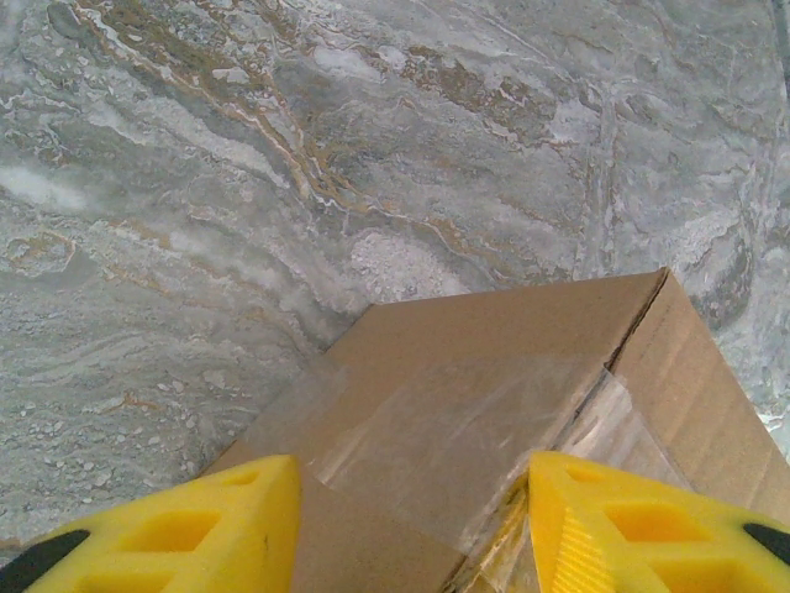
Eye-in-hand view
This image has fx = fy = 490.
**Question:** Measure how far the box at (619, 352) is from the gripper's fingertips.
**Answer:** 0.053 meters.

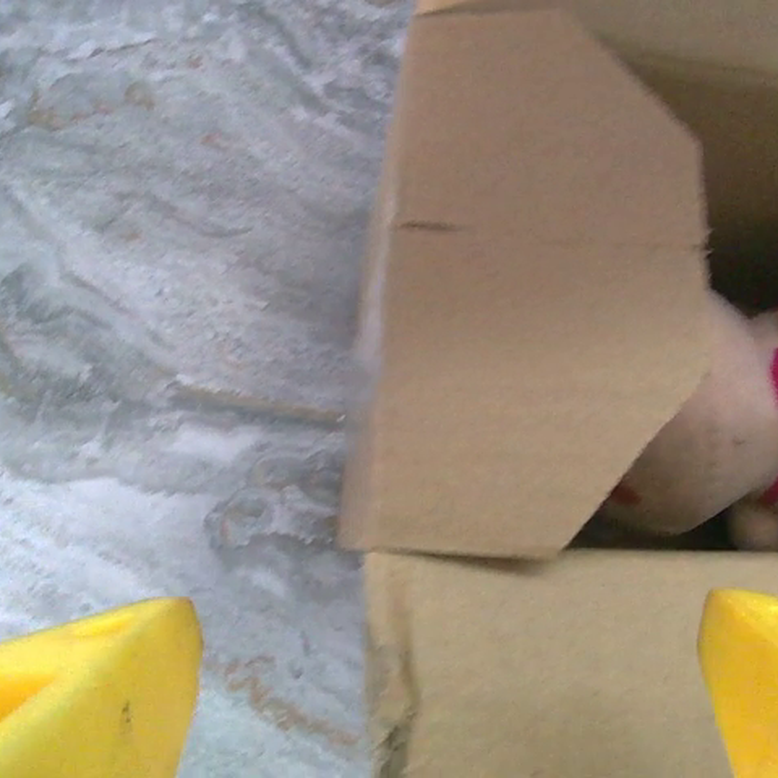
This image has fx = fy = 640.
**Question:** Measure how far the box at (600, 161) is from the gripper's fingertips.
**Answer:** 0.103 meters.

